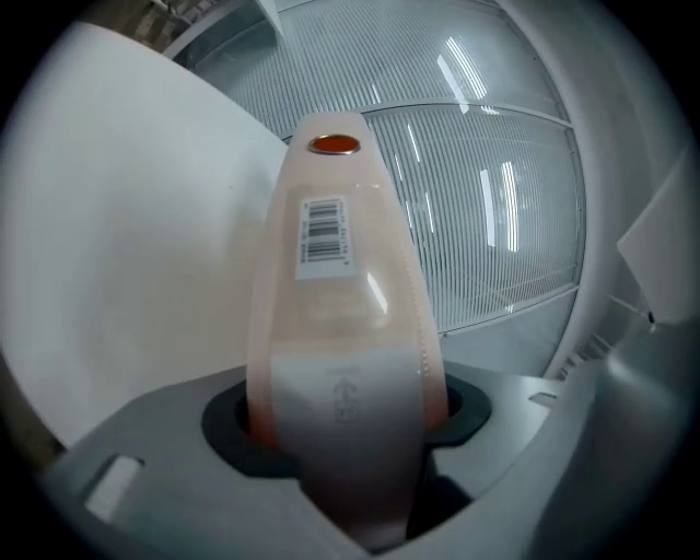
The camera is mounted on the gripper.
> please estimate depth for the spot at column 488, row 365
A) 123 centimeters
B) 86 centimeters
B) 86 centimeters
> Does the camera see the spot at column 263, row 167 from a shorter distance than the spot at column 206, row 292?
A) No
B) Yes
A) No
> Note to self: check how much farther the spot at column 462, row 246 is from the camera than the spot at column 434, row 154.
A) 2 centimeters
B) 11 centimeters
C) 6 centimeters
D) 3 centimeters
B) 11 centimeters
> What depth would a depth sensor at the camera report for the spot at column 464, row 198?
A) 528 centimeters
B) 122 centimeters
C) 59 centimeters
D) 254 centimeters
C) 59 centimeters
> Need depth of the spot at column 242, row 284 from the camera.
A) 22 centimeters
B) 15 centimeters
B) 15 centimeters
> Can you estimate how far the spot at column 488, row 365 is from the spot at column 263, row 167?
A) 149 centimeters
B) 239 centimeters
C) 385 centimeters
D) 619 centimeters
A) 149 centimeters
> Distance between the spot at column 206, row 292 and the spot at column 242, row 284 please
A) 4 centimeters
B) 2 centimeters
A) 4 centimeters
